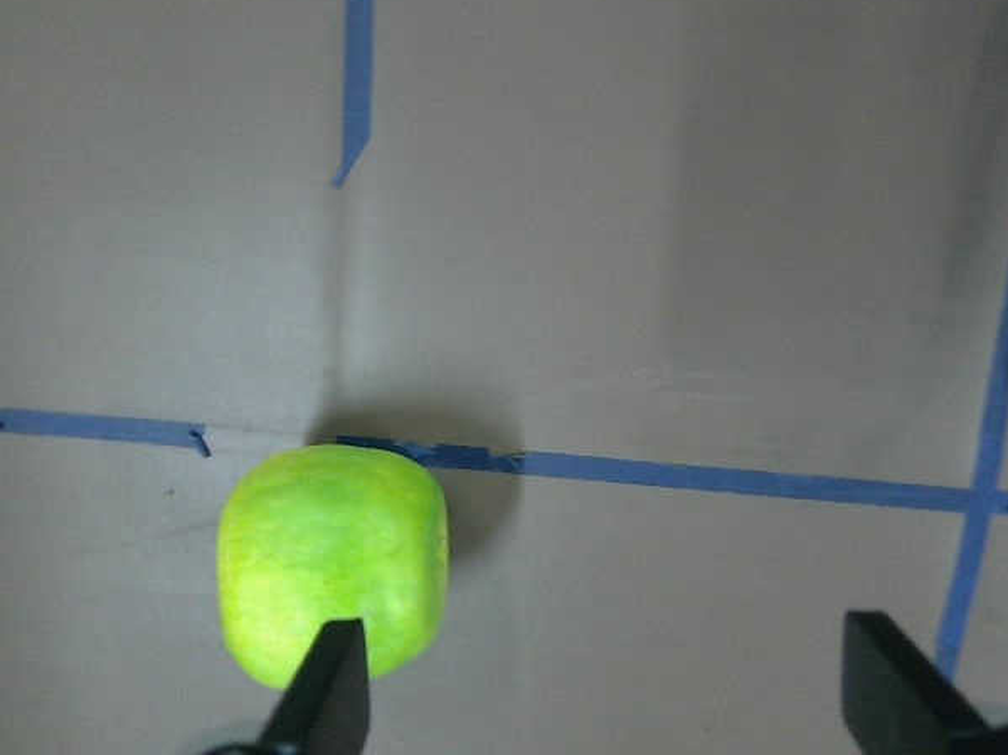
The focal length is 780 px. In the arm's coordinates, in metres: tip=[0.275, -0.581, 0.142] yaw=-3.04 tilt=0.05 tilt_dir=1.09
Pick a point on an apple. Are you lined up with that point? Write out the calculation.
Apple: pixel (334, 535)
Going straight down, the gripper lands at: (583, 446)
Gap right in the image: about -0.078 m
Gap up in the image: about -0.009 m
Image right, in the arm's axes = (cos(yaw), sin(yaw)) = (cos(-3.04), sin(-3.04)) = (-0.995, -0.101)
Image up, in the arm's axes = (-sin(yaw), cos(yaw)) = (0.101, -0.995)
Move = gap right * image right + gap up * image up = -0.078 * (-0.995, -0.101) + (-0.009) * (0.101, -0.995) = (0.077, 0.017) m
New position = tip + move = (0.275, -0.581) + (0.077, 0.017) = (0.352, -0.564) m
Distance to move = sqrt(0.077^2 + 0.017^2) = 0.079 m
Lined up (within 0.02 m)? 0.079 >= 0.02, so no
